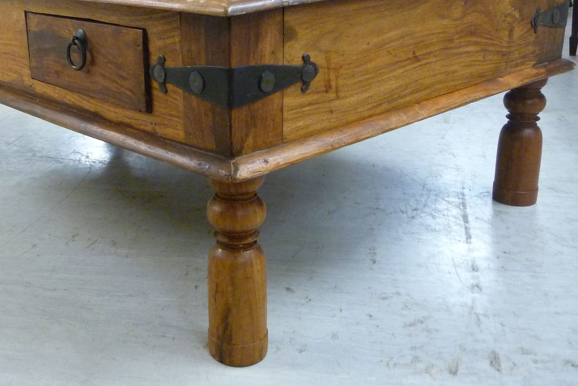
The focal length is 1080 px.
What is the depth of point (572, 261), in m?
1.72
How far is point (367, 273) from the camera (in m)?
1.69
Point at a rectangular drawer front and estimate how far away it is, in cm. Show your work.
Location: (101, 63)
Endpoints: (27, 33), (147, 81)
Apparent span = sqrt((147 - 27)^2 + (81 - 33)^2) = 129 px
True span ≈ 18.0 cm
Depth = focal length * true span / apparent span = 1080 * 18.0 / 129 = 150.7 cm
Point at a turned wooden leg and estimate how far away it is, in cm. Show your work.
Location: (236, 275)
Endpoints: (235, 183), (238, 366)
Apparent span = sqrt((238 - 235)^2 + (366 - 183)^2) = 183 px
True span ≈ 24.4 cm
Depth = focal length * true span / apparent span = 1080 * 24.4 / 183 = 144.0 cm
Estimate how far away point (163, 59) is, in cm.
138.6
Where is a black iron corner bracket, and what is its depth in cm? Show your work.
Location: (233, 80)
Endpoints: (157, 81), (315, 76)
Apparent span = sqrt((315 - 157)^2 + (81 - 76)^2) = 158 px
True span ≈ 19.7 cm
Depth = focal length * true span / apparent span = 1080 * 19.7 / 158 = 134.7 cm
